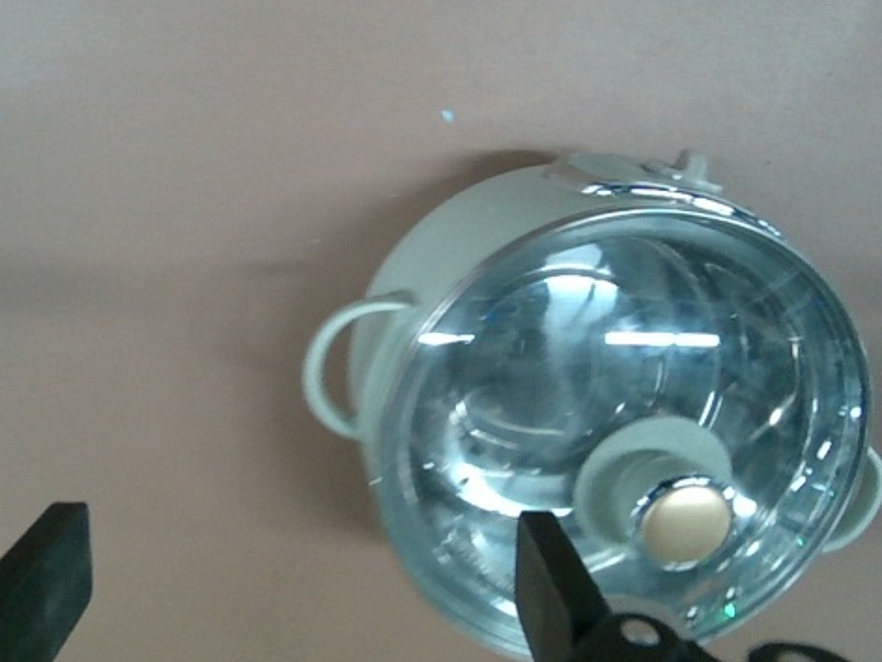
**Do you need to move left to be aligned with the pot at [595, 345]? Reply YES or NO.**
NO.

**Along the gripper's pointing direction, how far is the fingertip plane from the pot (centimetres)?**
24.8 centimetres.

